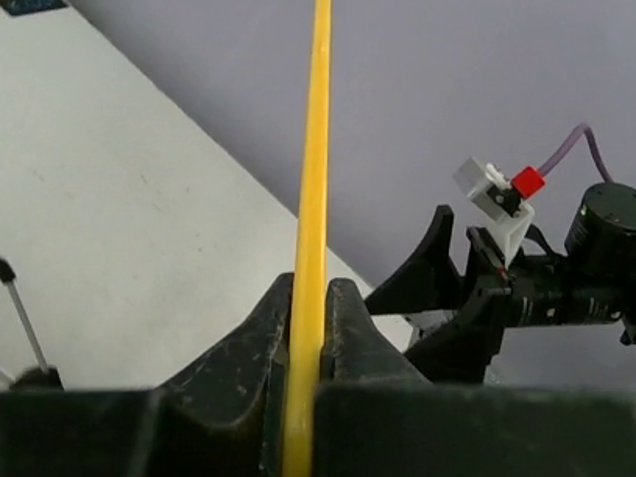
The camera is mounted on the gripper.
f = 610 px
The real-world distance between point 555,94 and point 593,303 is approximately 0.376 meters.
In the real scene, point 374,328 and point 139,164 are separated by 0.678 meters, point to point.
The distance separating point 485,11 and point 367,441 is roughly 0.795 meters.
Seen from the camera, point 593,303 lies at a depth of 0.477 meters.
